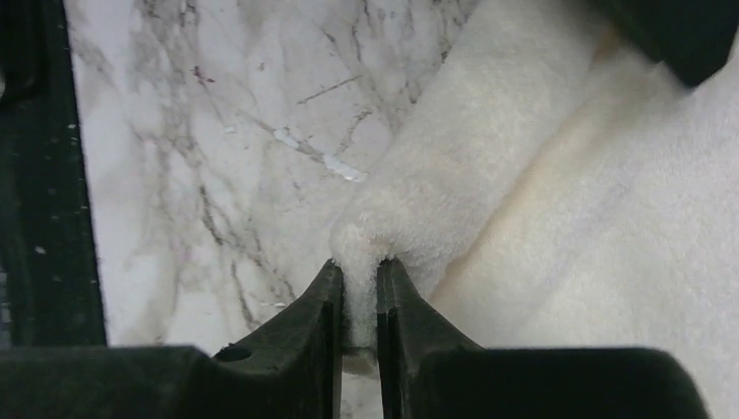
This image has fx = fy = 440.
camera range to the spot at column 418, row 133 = 152 millimetres
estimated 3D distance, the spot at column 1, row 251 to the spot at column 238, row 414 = 271 millimetres
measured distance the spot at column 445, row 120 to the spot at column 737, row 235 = 108 millimetres
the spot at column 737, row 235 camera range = 145 millimetres
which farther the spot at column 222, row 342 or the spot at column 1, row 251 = the spot at column 1, row 251
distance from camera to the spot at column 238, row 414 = 45 millimetres
